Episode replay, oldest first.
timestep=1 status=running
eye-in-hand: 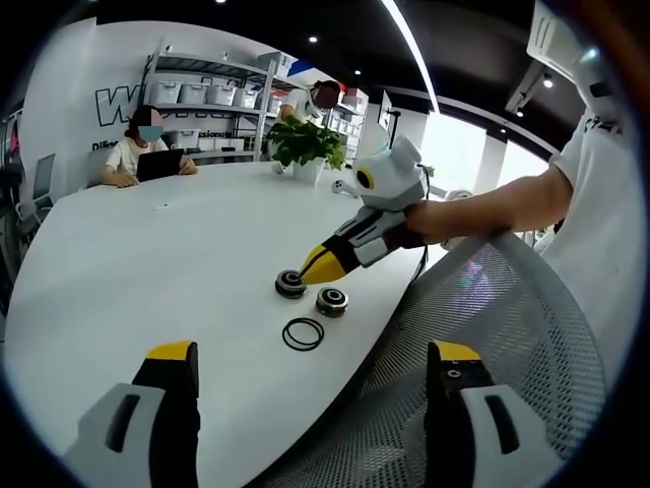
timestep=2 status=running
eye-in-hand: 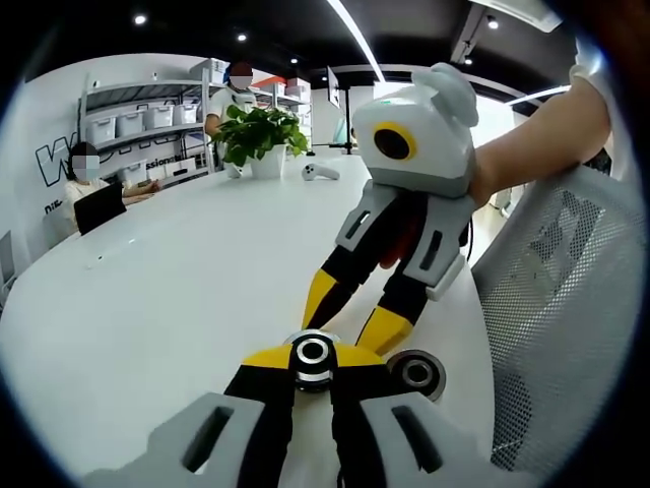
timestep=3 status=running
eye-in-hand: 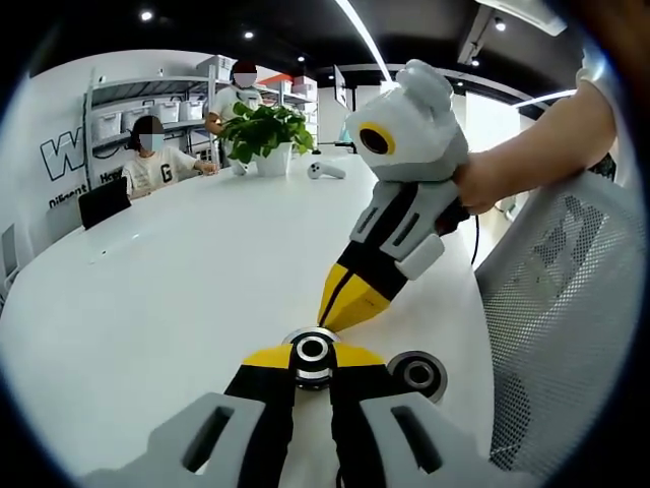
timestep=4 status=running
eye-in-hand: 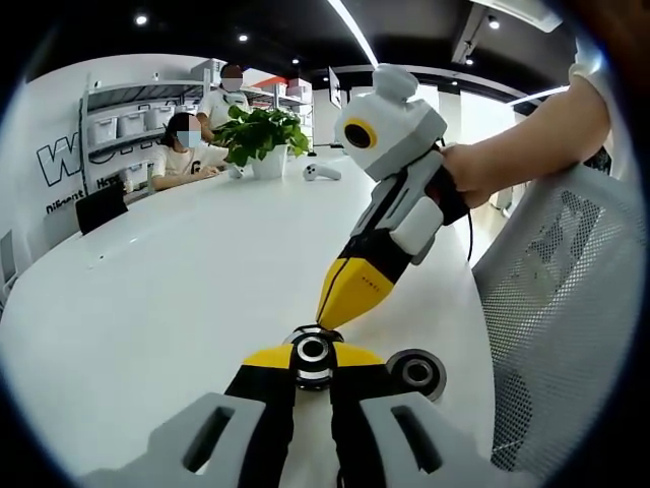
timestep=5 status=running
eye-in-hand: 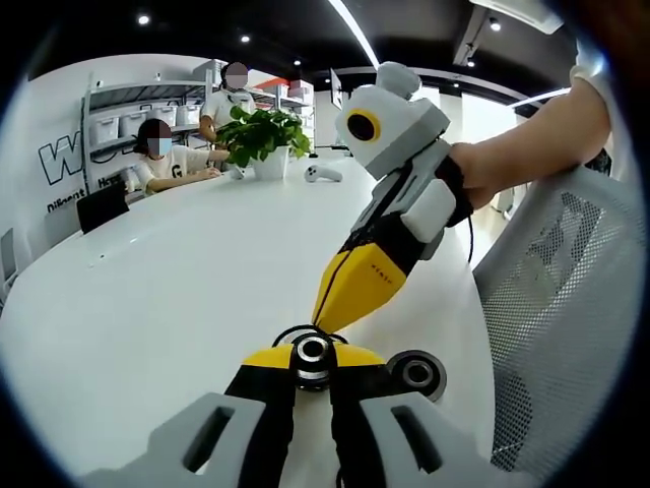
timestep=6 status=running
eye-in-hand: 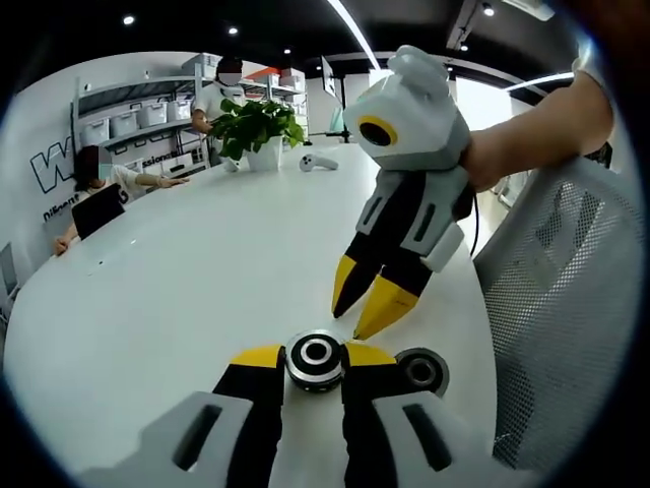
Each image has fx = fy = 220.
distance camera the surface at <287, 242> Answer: 28.1 cm.
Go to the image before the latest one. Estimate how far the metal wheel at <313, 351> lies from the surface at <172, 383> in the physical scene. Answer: 11.0 cm.
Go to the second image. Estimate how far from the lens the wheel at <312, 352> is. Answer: 12.2 cm.
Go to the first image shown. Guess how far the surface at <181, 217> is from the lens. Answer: 43.2 cm.
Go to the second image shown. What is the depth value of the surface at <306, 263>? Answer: 24.8 cm.
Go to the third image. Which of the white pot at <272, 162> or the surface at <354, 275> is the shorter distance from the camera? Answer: The surface at <354, 275>.
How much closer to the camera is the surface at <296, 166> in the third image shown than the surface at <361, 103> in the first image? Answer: 295.2 cm.
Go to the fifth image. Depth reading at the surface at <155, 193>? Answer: 89.0 cm.
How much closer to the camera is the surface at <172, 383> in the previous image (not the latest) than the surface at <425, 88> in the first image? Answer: 331.3 cm.
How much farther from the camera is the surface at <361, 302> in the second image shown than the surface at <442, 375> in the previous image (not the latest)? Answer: 9.2 cm.
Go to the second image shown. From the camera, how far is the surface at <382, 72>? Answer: 381.5 cm.
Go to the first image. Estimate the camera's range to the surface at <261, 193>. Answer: 69.0 cm.
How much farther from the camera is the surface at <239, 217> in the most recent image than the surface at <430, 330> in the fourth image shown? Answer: 22.0 cm.
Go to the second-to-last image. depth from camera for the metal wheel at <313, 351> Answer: 12.7 cm.
